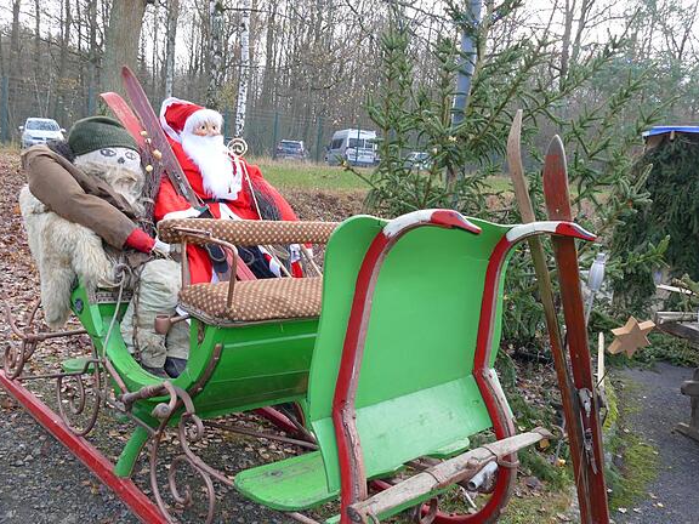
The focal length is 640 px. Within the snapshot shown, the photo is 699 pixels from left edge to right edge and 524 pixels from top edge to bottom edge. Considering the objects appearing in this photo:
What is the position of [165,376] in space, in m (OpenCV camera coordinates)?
(-0.88, 0.55, 3.02)

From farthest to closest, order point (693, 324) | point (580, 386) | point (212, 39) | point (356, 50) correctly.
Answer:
point (356, 50)
point (212, 39)
point (693, 324)
point (580, 386)

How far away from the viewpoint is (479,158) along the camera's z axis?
4634 millimetres

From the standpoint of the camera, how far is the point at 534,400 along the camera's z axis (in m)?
4.67

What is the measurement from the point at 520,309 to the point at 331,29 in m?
16.9

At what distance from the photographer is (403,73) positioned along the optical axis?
4376 mm

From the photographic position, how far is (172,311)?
3.03 metres

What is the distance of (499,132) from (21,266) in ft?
19.1

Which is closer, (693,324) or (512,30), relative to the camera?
(693,324)

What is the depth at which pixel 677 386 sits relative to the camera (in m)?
5.98

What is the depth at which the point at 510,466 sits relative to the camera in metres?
2.19

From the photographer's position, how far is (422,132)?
465 cm

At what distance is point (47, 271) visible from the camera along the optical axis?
10.00ft

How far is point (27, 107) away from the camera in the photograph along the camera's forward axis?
20.8 metres

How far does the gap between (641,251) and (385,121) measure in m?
4.00

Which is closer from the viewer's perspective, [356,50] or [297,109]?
[356,50]

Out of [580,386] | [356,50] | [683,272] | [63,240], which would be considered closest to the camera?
[580,386]

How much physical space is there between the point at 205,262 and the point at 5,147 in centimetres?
1522

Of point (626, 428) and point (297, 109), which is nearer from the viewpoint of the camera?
point (626, 428)

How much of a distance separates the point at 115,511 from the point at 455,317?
1884mm

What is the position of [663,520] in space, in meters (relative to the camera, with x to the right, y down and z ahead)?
(1.72, 1.42, 3.52)

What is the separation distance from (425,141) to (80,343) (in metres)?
3.03

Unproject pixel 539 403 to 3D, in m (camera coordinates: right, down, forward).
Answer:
(1.38, 1.03, 4.64)
